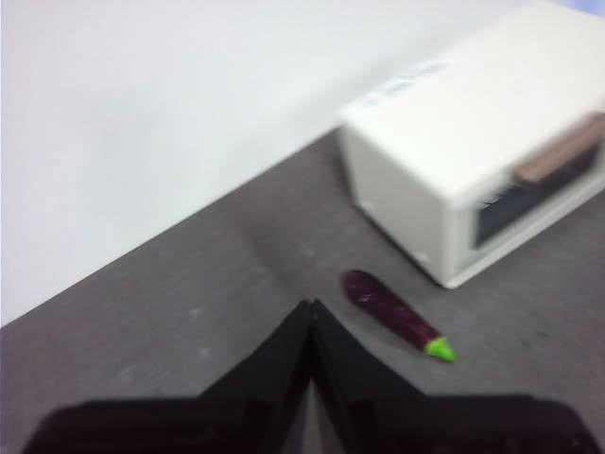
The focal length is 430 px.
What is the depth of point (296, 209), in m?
0.745
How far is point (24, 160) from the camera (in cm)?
58.5
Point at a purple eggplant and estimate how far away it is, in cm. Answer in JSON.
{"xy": [364, 288], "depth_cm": 56.9}
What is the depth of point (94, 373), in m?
0.622
